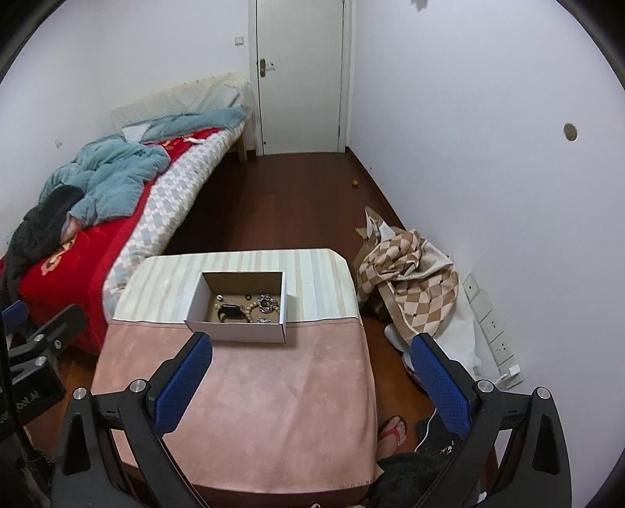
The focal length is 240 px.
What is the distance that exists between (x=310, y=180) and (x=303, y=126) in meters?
0.758

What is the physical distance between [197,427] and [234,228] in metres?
1.247

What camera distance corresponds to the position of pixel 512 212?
51.2cm

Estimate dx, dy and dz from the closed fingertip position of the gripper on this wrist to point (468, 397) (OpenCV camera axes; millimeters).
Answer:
(53, 9, -69)

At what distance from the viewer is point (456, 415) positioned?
0.203ft

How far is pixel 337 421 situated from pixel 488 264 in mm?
685

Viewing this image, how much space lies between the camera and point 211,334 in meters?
0.413

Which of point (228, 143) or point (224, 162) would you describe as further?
point (224, 162)

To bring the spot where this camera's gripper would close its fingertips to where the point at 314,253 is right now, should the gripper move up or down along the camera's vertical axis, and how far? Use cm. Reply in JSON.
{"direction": "up", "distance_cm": 6.6}

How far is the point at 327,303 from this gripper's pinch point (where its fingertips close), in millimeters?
373

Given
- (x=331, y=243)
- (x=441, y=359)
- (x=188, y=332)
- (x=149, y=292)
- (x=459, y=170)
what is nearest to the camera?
(x=441, y=359)

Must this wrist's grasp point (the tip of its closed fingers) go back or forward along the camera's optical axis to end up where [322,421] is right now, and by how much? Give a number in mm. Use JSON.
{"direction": "forward", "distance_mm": 201}

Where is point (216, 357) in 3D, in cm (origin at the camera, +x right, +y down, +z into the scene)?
(-17.6, 17.2, 40.6)

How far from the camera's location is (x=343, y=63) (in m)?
1.642

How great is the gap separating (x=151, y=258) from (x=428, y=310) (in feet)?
2.965

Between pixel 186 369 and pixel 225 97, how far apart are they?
91.50 inches

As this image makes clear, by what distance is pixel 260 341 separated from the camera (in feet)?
1.408

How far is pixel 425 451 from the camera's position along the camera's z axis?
0.553 m

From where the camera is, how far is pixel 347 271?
554 millimetres

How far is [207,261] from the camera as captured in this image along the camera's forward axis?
582 mm

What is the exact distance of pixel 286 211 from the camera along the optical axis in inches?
60.79

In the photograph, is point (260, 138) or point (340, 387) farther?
point (260, 138)

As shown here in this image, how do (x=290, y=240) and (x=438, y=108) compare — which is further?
(x=290, y=240)

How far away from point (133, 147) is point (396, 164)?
4.897ft

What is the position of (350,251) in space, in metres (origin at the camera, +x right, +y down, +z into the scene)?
(0.216, -0.075, 1.281)

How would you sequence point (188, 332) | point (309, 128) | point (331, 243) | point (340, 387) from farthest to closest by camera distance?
point (309, 128), point (331, 243), point (188, 332), point (340, 387)

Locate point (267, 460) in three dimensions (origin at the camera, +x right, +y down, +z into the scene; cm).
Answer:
(-6.6, 30.2, 27.9)
